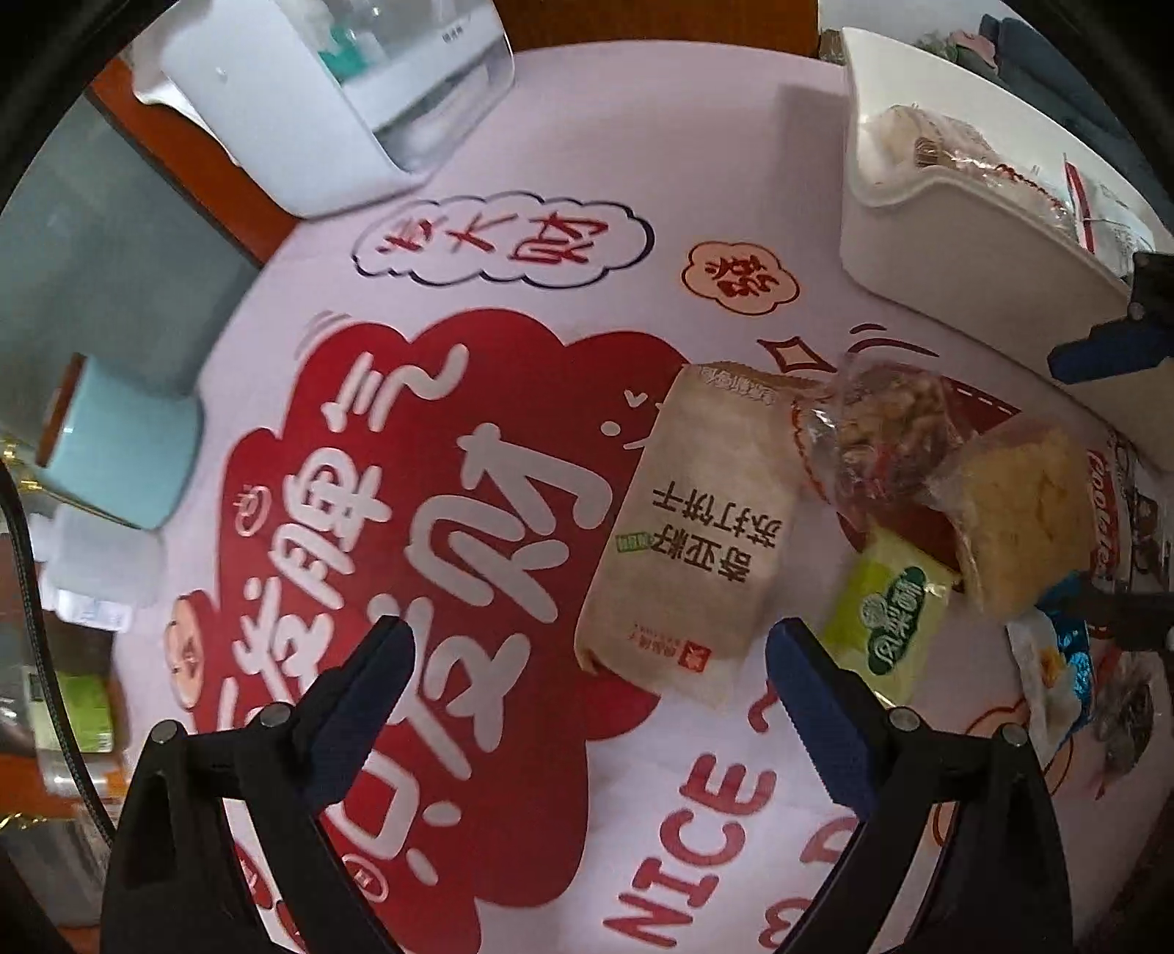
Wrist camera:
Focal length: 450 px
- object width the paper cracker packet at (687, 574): 0.06 m
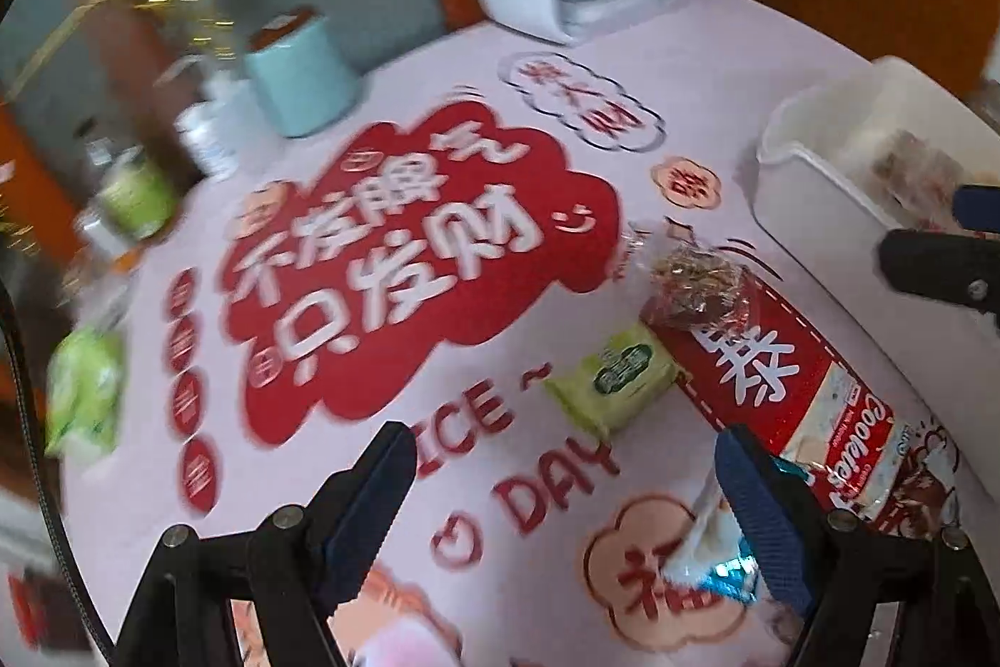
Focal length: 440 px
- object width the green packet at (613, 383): 0.04 m
